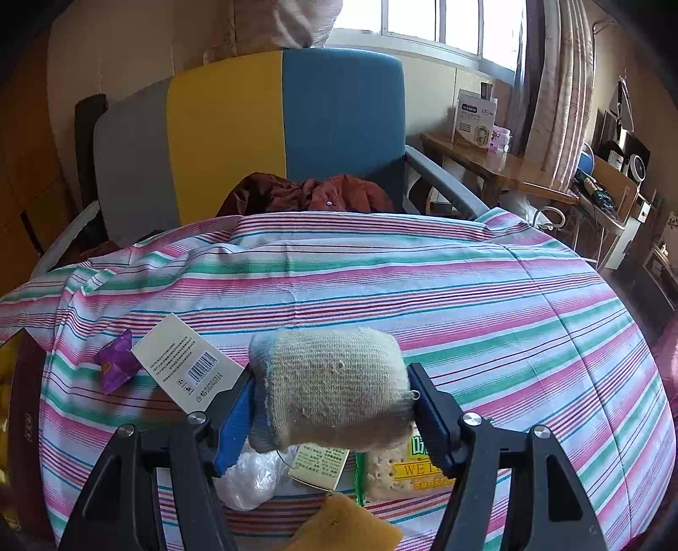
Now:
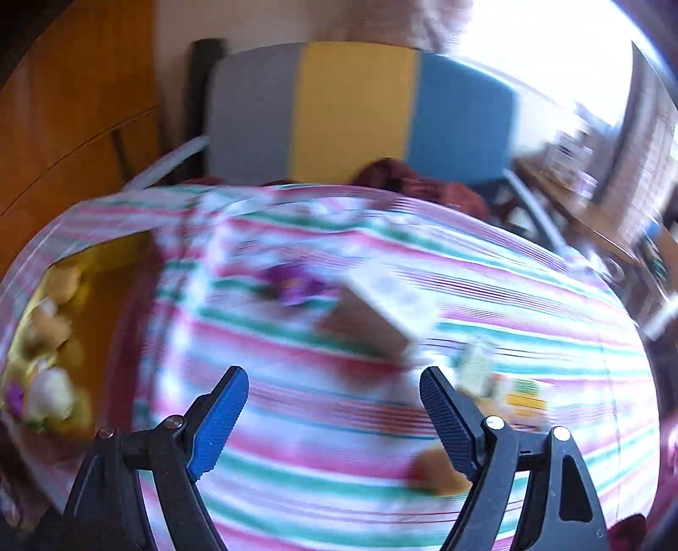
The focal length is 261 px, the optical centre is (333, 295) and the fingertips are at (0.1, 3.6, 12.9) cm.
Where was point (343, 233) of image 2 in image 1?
[174, 284]
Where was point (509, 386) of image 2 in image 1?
[396, 453]
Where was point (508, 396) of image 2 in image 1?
[396, 467]
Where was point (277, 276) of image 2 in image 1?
[103, 360]
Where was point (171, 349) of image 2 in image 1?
[49, 449]
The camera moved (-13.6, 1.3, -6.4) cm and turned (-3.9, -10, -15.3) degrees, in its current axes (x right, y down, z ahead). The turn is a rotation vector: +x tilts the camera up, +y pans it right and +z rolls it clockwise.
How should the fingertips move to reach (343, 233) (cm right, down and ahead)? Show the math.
In image 1: (174, 284)
Lens distortion: too large to triangulate
Estimated depth ≈ 34.4 cm
Right of the camera ≈ 1.4 cm
Down from the camera ≈ -8.4 cm
Offset = (right, down, depth) − fingertips = (1.4, -8.4, 34.4) − (0.1, 3.6, 12.9) = (1.3, -12.0, 21.5) cm
If I closed now, would that point be between the fingertips? no
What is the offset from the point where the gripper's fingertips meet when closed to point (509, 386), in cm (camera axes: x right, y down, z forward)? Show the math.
In image 1: (396, 453)
Lens distortion: too large to triangulate
Estimated depth ≈ 21.0 cm
Right of the camera ≈ 18.0 cm
Down from the camera ≈ 9.3 cm
Offset = (right, down, depth) − fingertips = (18.0, 9.3, 21.0) − (0.1, 3.6, 12.9) = (17.9, 5.7, 8.1) cm
If I closed now, would that point be between the fingertips? no
